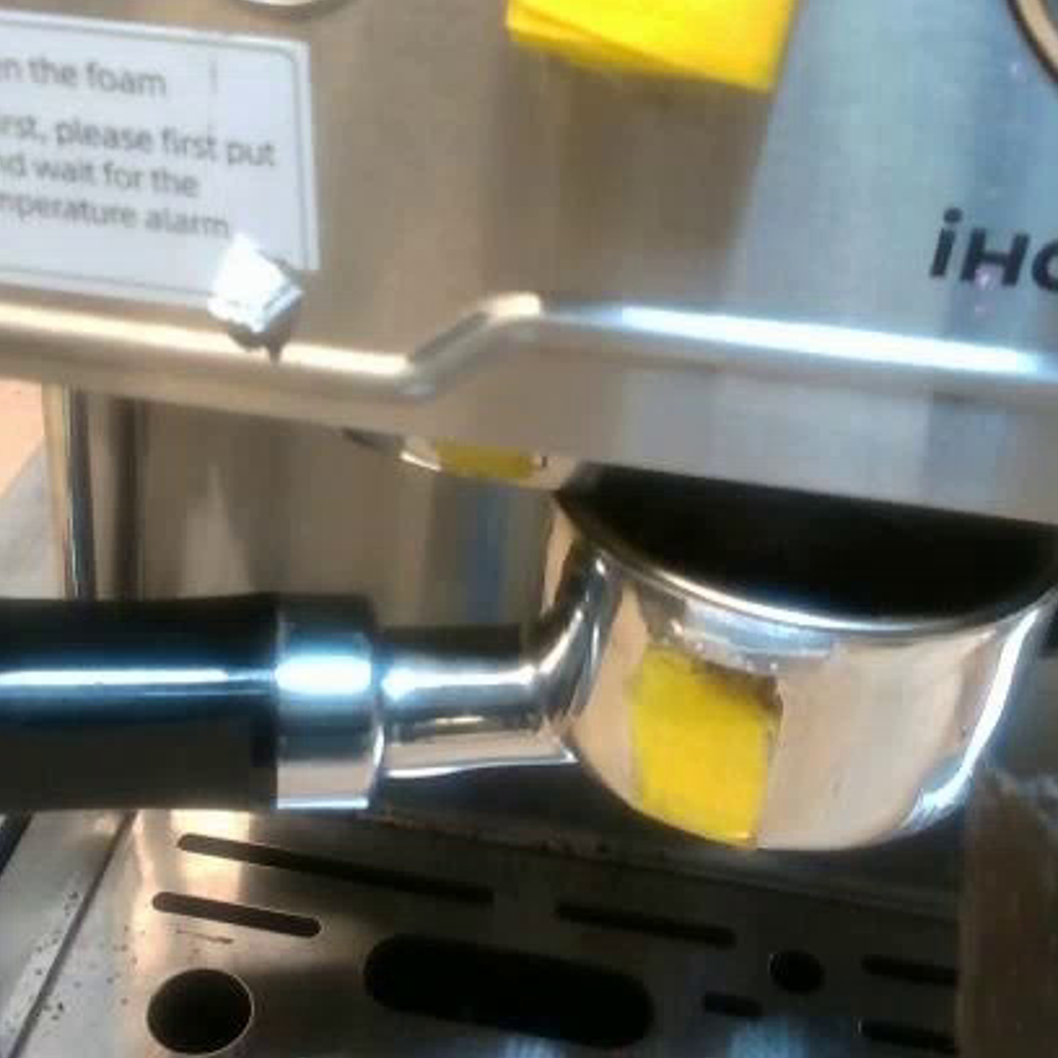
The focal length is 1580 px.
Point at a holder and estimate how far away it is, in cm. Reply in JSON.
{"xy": [825, 711], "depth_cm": 19.6}
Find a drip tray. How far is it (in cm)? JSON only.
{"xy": [517, 994], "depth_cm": 30.8}
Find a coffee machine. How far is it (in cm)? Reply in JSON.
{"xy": [774, 219], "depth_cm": 13.6}
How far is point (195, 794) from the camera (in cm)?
20.6
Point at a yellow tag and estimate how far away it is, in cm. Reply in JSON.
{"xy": [659, 14], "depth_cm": 12.2}
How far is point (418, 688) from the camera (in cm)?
20.8
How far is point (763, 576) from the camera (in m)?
0.191
